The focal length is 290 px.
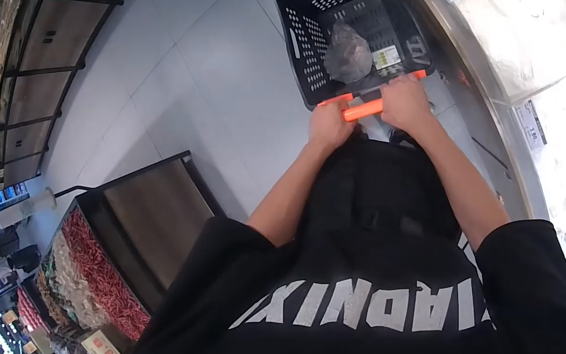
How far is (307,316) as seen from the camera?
0.228 m

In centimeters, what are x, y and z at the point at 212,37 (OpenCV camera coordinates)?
(-43.1, -80.7, 151.9)

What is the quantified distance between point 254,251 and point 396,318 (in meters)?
0.209

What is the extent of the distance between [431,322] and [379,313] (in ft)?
0.161

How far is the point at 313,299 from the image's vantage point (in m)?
0.246

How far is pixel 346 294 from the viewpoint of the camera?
23.7 centimetres

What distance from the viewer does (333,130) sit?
53.2 centimetres

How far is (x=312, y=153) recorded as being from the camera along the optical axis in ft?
1.641

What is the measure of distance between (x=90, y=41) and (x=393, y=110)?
263.0 cm

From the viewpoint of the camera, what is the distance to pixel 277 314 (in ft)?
0.765

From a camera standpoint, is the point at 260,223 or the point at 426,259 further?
the point at 260,223

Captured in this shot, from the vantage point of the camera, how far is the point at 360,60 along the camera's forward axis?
3.538 ft

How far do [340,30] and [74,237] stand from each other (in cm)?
156.6

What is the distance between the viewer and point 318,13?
113.4cm

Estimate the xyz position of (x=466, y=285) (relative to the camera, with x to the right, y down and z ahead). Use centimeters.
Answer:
(17.5, 11.2, 22.7)

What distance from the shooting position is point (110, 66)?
6.321 ft

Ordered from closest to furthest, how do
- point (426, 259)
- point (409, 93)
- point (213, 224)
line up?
point (426, 259) < point (213, 224) < point (409, 93)

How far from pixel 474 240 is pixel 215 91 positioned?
152.9 centimetres

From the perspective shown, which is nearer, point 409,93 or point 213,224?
point 213,224

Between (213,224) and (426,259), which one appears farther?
(213,224)

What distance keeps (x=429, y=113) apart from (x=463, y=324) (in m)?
0.358

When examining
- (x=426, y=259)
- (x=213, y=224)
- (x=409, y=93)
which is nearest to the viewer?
(x=426, y=259)

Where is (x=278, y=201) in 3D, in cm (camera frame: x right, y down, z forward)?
(-0.7, 3.7, 44.2)
